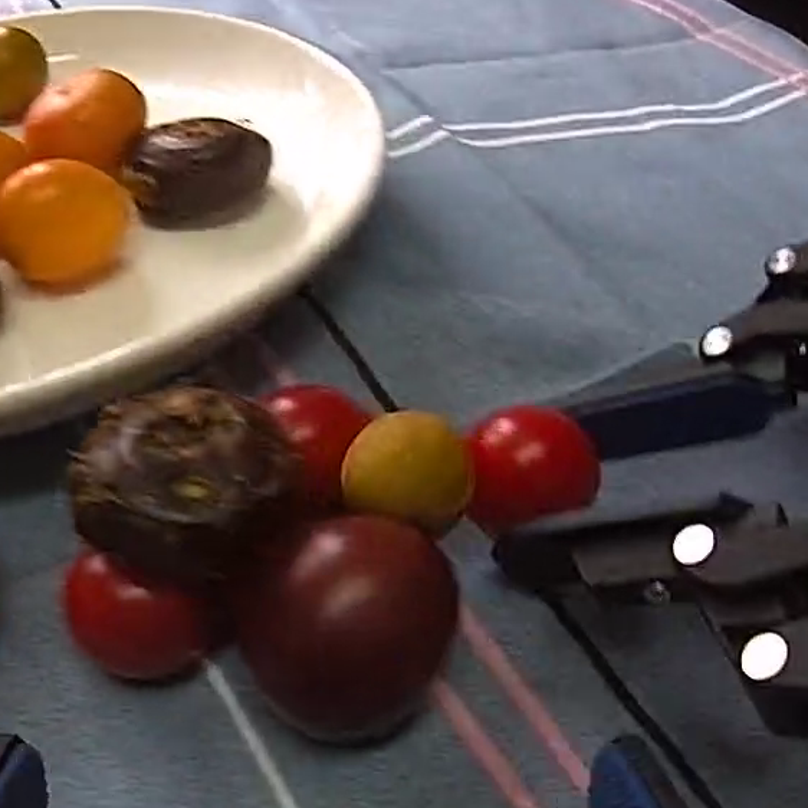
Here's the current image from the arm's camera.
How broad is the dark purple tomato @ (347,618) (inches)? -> 1.6 inches
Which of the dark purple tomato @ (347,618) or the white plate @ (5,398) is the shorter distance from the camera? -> The dark purple tomato
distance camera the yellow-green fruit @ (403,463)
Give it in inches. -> 6.4 inches
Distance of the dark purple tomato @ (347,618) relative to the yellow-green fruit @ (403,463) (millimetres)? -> 32 millimetres
